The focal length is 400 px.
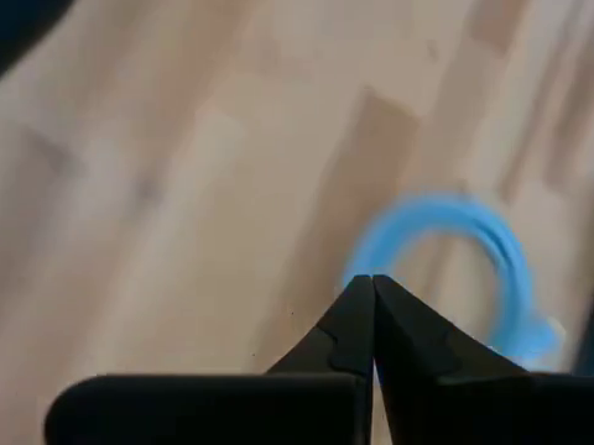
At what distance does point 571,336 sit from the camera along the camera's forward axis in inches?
11.29

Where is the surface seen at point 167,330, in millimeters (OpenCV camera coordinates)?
(-75, 64, 243)

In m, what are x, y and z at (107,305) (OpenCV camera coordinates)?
(-0.107, 0.048, 0.239)

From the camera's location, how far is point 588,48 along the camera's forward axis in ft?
0.971

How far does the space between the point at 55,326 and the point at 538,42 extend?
0.378 metres

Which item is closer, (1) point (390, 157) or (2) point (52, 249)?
(2) point (52, 249)

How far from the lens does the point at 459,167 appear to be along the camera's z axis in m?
0.275

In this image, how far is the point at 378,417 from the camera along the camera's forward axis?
261 mm

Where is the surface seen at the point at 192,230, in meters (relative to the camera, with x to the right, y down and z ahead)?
(-0.062, 0.005, 0.247)

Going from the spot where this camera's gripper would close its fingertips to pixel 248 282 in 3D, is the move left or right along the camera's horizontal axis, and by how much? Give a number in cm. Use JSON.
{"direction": "left", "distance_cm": 5.1}

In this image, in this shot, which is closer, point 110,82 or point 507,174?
point 110,82

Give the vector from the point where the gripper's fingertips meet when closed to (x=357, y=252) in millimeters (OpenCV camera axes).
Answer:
(19, 0, 154)

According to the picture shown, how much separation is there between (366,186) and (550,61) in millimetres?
180

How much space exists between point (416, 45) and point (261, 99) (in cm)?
11.6

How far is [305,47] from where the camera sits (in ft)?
0.852

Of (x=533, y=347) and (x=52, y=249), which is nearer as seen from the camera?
(x=52, y=249)

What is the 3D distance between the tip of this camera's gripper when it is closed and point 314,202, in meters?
0.155

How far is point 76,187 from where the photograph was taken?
0.779 ft

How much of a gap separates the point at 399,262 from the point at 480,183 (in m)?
0.085

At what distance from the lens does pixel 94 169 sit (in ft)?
0.785

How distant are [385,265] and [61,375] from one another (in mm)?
201

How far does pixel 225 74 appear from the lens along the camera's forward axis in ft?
0.825

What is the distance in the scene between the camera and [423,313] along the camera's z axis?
7.8 cm

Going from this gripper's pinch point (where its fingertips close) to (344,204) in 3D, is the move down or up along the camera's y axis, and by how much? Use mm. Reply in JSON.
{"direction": "up", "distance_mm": 32}

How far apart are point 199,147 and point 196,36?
68mm
